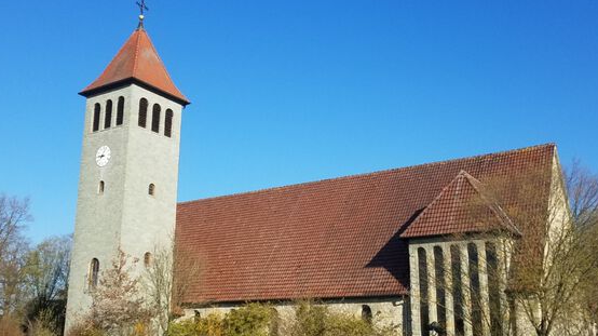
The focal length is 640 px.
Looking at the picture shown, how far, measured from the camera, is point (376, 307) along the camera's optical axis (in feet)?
80.7

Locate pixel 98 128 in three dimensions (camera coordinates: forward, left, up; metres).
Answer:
(32.64, 10.17, 2.03)

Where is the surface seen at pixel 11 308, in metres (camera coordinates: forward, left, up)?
(45.02, 20.10, -9.82)

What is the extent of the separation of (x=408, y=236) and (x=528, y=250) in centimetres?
482

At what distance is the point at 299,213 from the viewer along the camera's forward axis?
3152 centimetres

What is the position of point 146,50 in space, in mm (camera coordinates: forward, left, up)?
(34039, 8102, 6244)

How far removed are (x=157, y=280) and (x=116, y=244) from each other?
2677 mm

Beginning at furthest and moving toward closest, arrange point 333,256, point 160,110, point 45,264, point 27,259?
point 45,264 > point 27,259 > point 160,110 > point 333,256

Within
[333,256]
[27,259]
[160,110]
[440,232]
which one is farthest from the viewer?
[27,259]

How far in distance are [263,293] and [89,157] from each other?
11826 millimetres

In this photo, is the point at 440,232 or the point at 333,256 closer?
the point at 440,232

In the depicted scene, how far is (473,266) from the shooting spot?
72.3ft

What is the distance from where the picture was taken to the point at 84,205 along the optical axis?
104 feet

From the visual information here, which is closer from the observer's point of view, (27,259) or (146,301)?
(146,301)

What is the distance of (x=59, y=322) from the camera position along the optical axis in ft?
114

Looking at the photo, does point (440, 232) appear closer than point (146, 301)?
Yes

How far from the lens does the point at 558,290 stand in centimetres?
1966

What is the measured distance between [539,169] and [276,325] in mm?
11370

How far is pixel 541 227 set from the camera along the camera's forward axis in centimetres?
2031

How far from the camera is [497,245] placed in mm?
20668

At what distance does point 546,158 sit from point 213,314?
47.5 ft

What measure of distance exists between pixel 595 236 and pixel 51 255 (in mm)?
51390

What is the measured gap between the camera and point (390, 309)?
79.4ft
